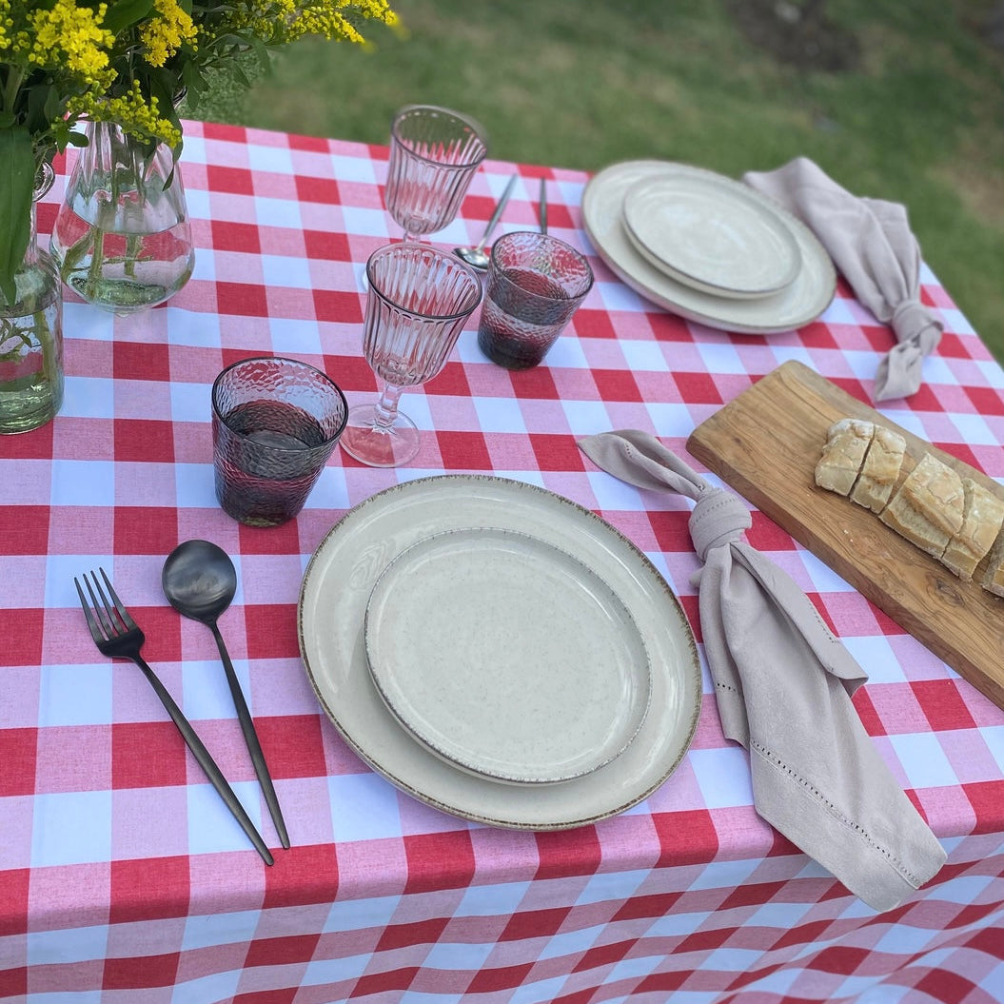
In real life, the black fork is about 19.9 centimeters long.
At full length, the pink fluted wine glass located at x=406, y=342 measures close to 15.3 centimeters.
